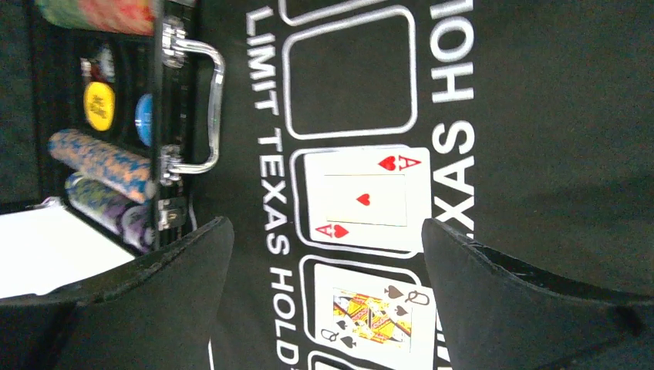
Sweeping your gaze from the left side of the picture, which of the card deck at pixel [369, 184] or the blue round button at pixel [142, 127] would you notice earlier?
the blue round button
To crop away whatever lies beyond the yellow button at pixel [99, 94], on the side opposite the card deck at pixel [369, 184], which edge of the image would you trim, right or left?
left
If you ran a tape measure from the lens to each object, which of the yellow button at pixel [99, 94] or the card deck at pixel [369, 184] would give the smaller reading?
the card deck
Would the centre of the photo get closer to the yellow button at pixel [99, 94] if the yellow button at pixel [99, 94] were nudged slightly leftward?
no
